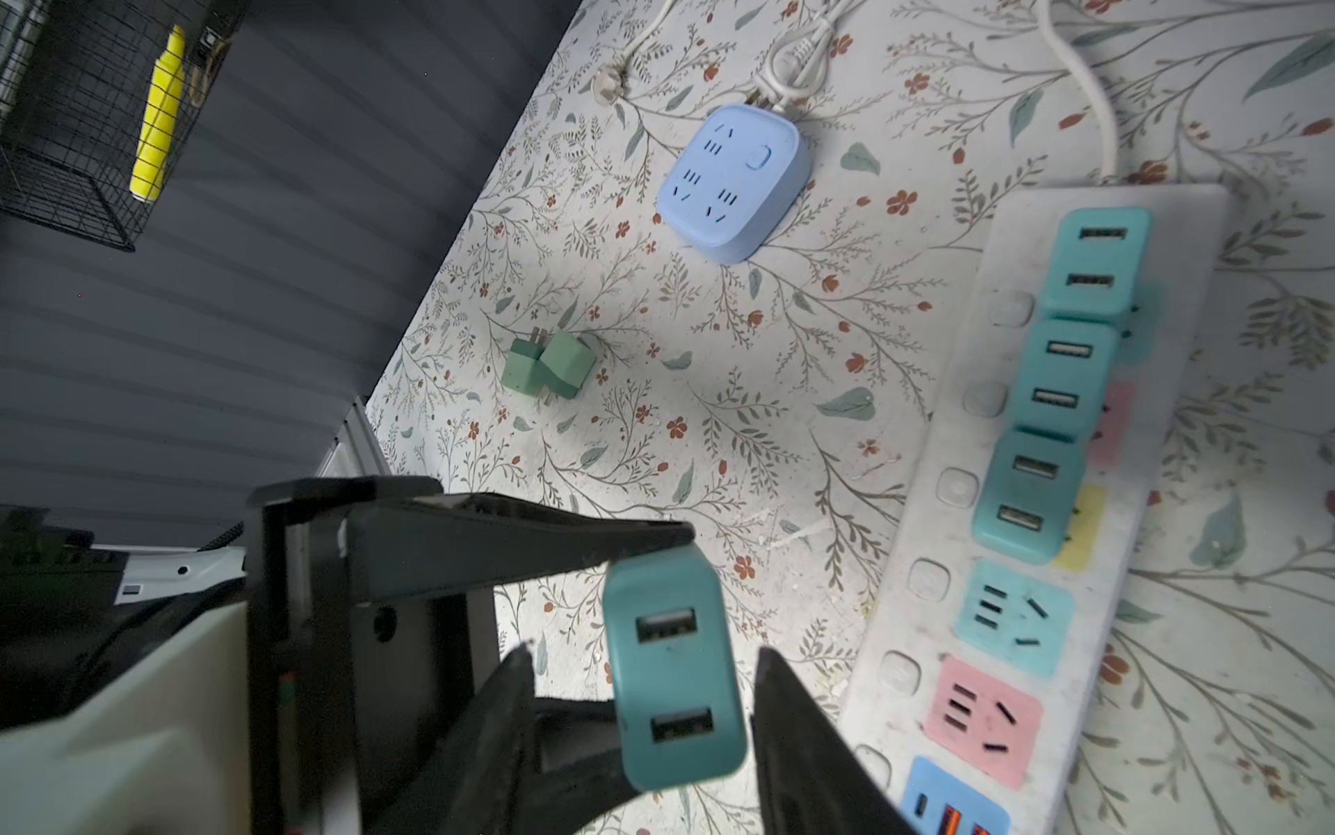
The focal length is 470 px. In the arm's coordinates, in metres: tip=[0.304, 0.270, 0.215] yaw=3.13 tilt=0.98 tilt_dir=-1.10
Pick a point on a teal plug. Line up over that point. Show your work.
Teal plug: at (669, 648)
Going straight down, the gripper lands at: (640, 673)
Gap right in the image ≈ 0.005 m
Gap up in the image ≈ 0.004 m
Image right, in the arm's axes = (cos(yaw), sin(yaw)) = (cos(3.13), sin(3.13)) = (-1.000, 0.012)
Image up, in the arm's axes = (-sin(yaw), cos(yaw)) = (-0.012, -1.000)
Move = gap right × image right + gap up × image up = 0.005 × (-1.000, 0.012) + 0.004 × (-0.012, -1.000) = (-0.005, -0.004) m
Target = tip + move = (0.304, 0.270) + (-0.005, -0.004) = (0.299, 0.266) m
Distance to move = √((-0.005)² + (-0.004)²) = 0.006 m
Lined up before the move (within 0.02 m)? 0.006 < 0.02, so yes
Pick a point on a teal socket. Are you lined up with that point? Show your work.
Teal socket: at (1036, 471)
Going straight down, the gripper lands at: (640, 673)
Gap right in the image ≈ 0.085 m
Gap up in the image ≈ 0.052 m
Image right, in the arm's axes = (cos(yaw), sin(yaw)) = (cos(3.13), sin(3.13)) = (-1.000, 0.012)
Image up, in the arm's axes = (-sin(yaw), cos(yaw)) = (-0.012, -1.000)
Move = gap right × image right + gap up × image up = 0.085 × (-1.000, 0.012) + 0.052 × (-0.012, -1.000) = (-0.086, -0.051) m
Target = tip + move = (0.304, 0.270) + (-0.086, -0.051) = (0.218, 0.219) m
Distance to move = √((-0.086)² + (-0.051)²) = 0.100 m
Lined up (within 0.02 m)? 0.100 ≥ 0.02, so no
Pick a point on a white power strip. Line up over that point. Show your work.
White power strip: at (911, 656)
Going straight down, the gripper lands at: (640, 673)
Gap right in the image ≈ 0.029 m
Gap up in the image ≈ -0.012 m, after correcting for the viewing angle (in raw pixels, the point is above the landing spot)
Image right, in the arm's axes = (cos(yaw), sin(yaw)) = (cos(3.13), sin(3.13)) = (-1.000, 0.012)
Image up, in the arm's axes = (-sin(yaw), cos(yaw)) = (-0.012, -1.000)
Move = gap right × image right + gap up × image up = 0.029 × (-1.000, 0.012) + (-0.012) × (-0.012, -1.000) = (-0.029, 0.012) m
Target = tip + move = (0.304, 0.270) + (-0.029, 0.012) = (0.275, 0.282) m
Distance to move = √((-0.029)² + 0.012²) = 0.031 m
Lined up before the move (within 0.02 m)? 0.031 ≥ 0.02, so no
